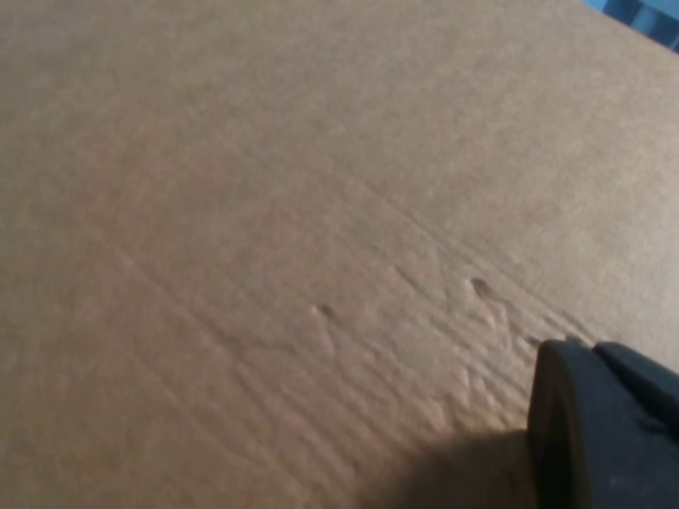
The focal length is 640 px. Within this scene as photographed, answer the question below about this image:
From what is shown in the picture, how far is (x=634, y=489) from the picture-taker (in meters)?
0.074

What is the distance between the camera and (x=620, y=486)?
75 mm

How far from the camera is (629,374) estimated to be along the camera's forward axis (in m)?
0.100

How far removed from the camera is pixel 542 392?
0.107 metres

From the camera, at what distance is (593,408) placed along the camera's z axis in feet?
0.305

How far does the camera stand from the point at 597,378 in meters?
0.100

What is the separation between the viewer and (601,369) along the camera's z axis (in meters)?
0.102

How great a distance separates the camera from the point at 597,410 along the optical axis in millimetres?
93
